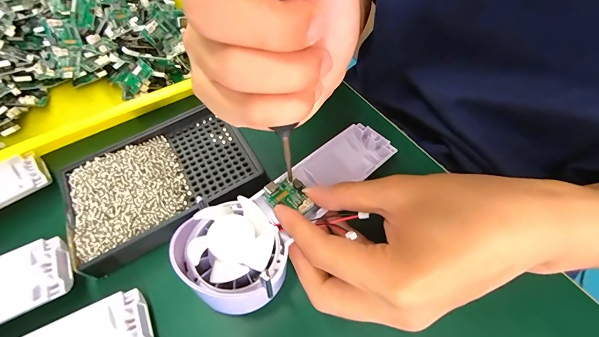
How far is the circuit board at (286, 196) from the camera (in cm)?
20.7
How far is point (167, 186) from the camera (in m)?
0.224
